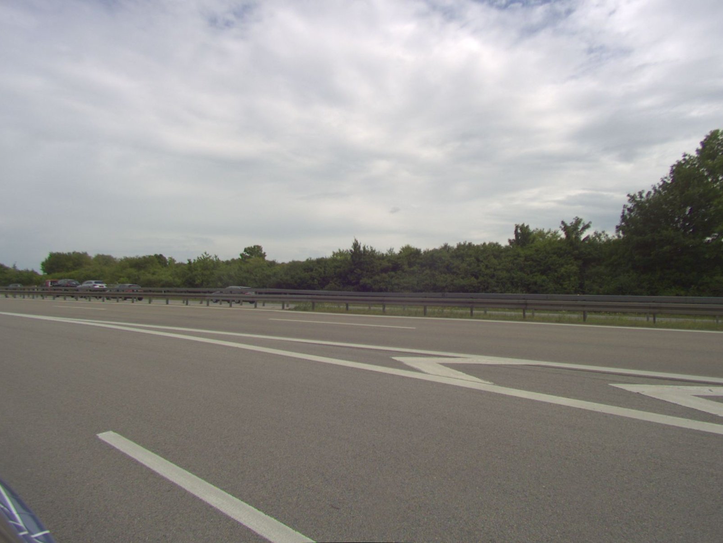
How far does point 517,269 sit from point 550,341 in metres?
27.6

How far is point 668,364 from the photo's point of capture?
745 cm

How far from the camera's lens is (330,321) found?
16.4 meters

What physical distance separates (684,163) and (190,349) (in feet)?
121

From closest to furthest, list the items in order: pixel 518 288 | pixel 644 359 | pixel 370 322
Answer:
pixel 644 359
pixel 370 322
pixel 518 288

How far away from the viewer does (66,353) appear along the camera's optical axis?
9.17 m

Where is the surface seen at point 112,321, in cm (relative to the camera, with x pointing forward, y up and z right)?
(1719, -183, -949)

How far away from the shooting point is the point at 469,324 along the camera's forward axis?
1512 centimetres

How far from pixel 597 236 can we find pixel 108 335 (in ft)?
115

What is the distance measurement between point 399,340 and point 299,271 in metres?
38.5

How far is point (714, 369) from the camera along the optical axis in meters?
6.99

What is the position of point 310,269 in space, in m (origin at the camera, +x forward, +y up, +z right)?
(47.51, 0.14, -5.41)

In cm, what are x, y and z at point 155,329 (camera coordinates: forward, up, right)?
(1367, -170, -624)

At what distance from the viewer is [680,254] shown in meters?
30.4

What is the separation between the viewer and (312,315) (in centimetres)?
2029

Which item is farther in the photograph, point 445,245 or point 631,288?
point 445,245

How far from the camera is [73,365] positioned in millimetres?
7896

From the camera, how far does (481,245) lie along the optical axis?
1574 inches

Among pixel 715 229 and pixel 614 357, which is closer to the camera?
pixel 614 357

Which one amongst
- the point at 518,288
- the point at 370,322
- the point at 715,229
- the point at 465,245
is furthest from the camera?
the point at 465,245

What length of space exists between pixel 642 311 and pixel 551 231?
152 ft

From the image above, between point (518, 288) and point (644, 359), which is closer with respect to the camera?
point (644, 359)

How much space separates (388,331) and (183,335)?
5.51 m
